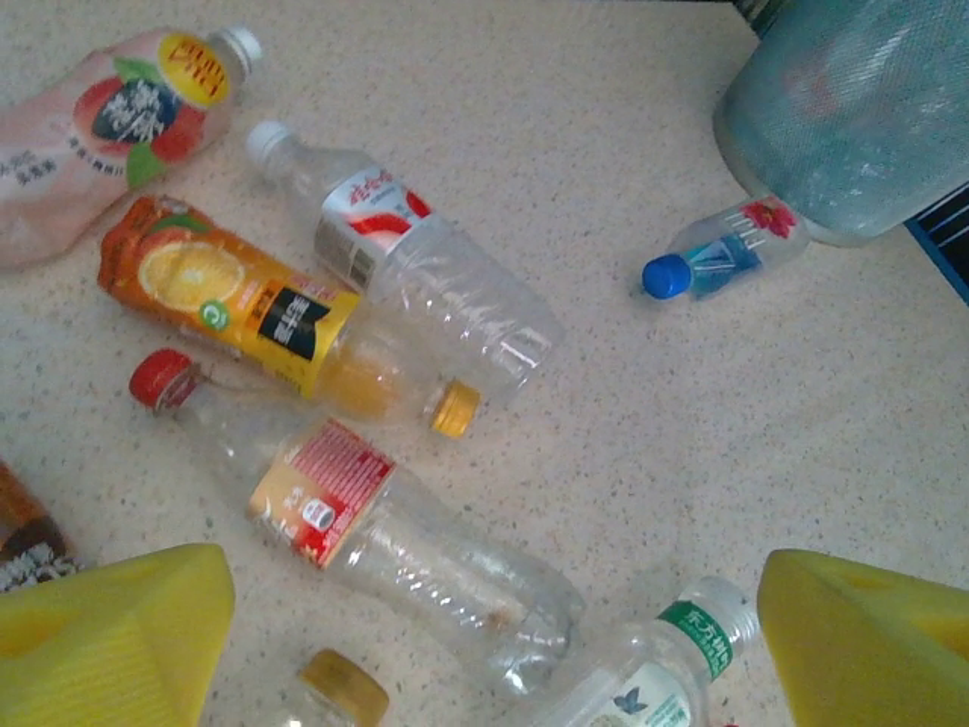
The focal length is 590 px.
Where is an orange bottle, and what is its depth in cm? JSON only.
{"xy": [258, 305], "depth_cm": 29.4}
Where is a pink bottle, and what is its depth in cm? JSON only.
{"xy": [105, 129], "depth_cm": 31.6}
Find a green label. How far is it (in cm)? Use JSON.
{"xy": [700, 638], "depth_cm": 29.8}
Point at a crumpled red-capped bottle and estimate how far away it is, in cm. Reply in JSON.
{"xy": [347, 524], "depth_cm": 25.9}
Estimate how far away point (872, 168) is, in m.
0.482
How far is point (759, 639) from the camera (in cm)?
35.8
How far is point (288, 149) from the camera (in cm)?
35.7
